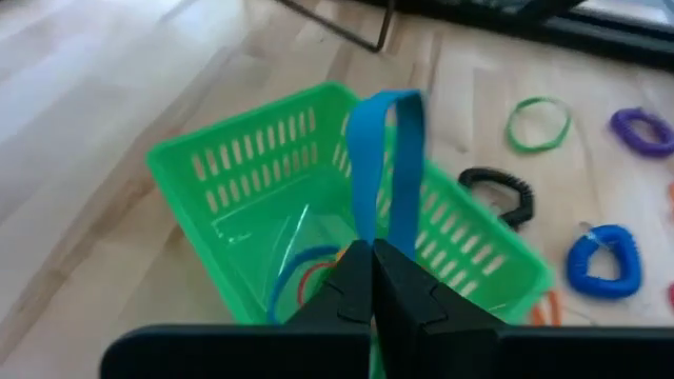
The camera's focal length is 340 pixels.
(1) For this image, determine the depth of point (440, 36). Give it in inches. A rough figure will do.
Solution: 14 in
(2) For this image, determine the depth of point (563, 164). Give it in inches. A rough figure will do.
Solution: 10 in
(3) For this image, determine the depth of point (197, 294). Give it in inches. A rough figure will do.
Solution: 7 in
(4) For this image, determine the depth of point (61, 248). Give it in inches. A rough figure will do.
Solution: 7 in
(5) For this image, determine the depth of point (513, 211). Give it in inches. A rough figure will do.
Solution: 9 in
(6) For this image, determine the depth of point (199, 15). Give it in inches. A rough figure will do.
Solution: 13 in
